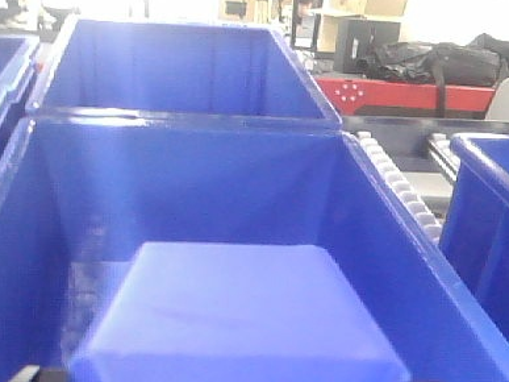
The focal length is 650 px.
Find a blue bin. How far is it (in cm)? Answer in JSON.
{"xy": [145, 70], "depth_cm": 107.7}
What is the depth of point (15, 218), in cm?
54.5
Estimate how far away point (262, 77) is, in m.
1.074
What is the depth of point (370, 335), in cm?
8.9
